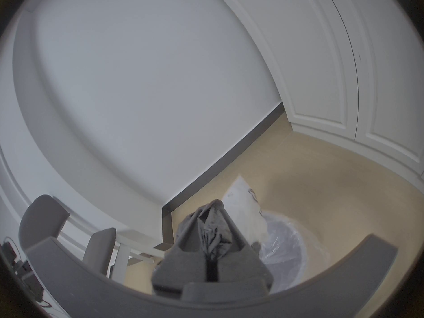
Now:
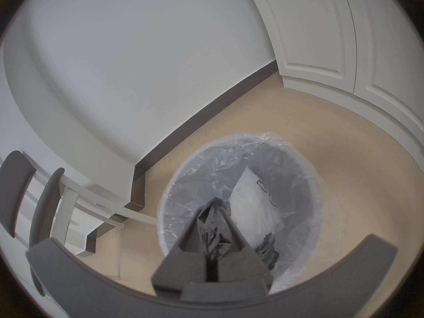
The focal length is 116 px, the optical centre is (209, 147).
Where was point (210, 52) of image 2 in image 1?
[226, 107]
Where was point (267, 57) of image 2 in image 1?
[274, 100]
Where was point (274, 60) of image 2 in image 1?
[280, 103]
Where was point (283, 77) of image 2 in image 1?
[292, 124]
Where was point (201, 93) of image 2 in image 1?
[220, 144]
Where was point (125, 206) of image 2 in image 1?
[156, 247]
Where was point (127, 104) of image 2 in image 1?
[155, 158]
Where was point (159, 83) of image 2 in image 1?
[184, 139]
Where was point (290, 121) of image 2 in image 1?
[300, 170]
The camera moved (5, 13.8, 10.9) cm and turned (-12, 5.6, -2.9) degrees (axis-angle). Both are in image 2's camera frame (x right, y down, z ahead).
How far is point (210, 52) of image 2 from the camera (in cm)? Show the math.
Match in image 1: (226, 107)
Lens distortion: too large to triangulate
Estimated depth ≈ 53.1 cm
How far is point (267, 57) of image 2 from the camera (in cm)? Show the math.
Match in image 1: (274, 100)
Lens distortion: too large to triangulate
Estimated depth ≈ 64.9 cm
